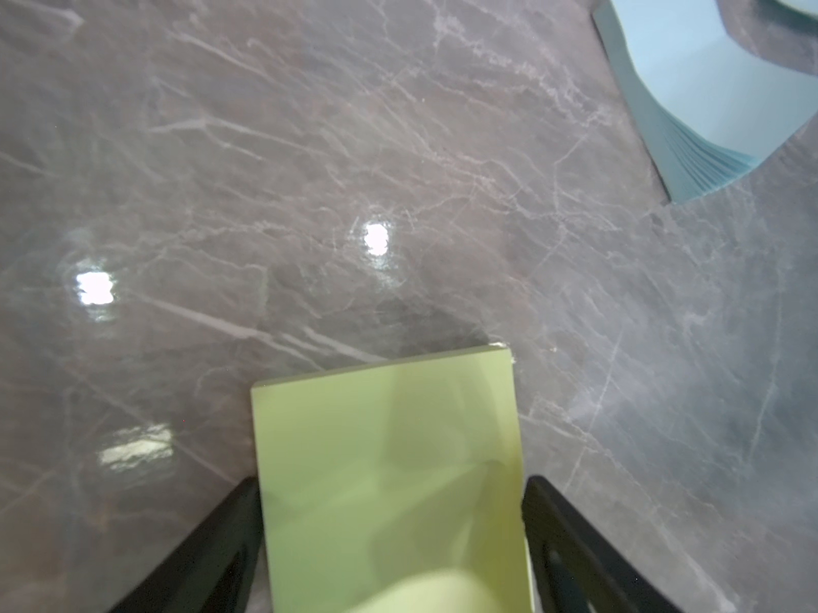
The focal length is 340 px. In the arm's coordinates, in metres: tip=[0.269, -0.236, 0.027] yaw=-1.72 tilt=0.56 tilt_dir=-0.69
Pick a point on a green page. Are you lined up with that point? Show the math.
Green page: pixel (391, 454)
Where the gripper would land: (396, 495)
Gap right in the picture ≈ -0.003 m
Gap up in the picture ≈ 0.012 m
Picture right, in the arm's axes = (cos(yaw), sin(yaw)) = (cos(-1.72), sin(-1.72)) = (-0.149, -0.989)
Picture up, in the arm's axes = (-sin(yaw), cos(yaw)) = (0.989, -0.149)
Move = gap right · picture right + gap up · picture up = -0.003 · (-0.149, -0.989) + 0.012 · (0.989, -0.149) = (0.012, 0.001) m
Target = tip + move = (0.269, -0.236) + (0.012, 0.001) = (0.281, -0.235) m
Distance to move = √(0.012² + 0.001²) = 0.012 m
Lined up (within 0.02 m)? 0.012 < 0.02, so yes
